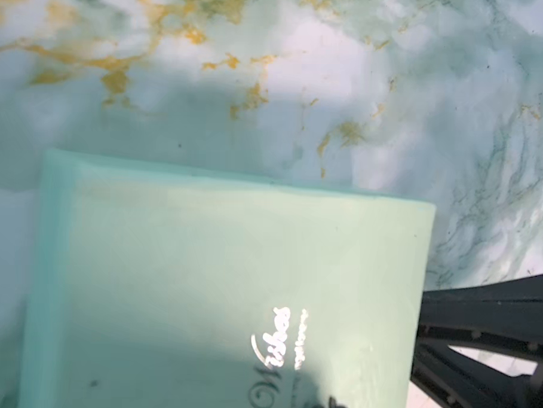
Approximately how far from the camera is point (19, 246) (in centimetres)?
9.1

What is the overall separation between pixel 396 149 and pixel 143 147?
0.095 m

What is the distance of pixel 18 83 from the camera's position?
8.9cm

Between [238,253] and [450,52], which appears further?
[450,52]

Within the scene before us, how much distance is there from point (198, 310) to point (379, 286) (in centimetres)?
5.0

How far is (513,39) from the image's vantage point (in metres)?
0.194

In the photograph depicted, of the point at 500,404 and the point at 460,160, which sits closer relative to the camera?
the point at 500,404

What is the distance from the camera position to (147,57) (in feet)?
0.334

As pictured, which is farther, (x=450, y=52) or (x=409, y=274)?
(x=450, y=52)

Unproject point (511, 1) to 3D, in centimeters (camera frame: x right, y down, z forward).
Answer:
(11.9, -9.4, 18.8)

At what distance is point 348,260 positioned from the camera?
9.8 cm

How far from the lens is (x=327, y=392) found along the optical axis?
0.099m

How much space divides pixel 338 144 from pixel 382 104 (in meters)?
0.025

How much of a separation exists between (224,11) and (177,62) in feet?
0.063

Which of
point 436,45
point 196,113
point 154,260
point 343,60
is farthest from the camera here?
point 436,45

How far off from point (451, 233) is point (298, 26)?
0.114 meters

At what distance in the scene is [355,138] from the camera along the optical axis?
5.56 inches

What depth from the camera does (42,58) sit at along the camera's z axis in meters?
0.091

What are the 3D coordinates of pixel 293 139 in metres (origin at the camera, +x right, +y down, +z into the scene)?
(0.008, -0.019, 0.127)

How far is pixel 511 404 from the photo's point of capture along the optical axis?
12.3 centimetres

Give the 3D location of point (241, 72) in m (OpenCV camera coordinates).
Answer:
(-0.008, -0.035, 0.115)

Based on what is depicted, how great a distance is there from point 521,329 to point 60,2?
0.138 meters

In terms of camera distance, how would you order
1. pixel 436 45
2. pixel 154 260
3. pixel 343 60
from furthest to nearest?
1. pixel 436 45
2. pixel 343 60
3. pixel 154 260
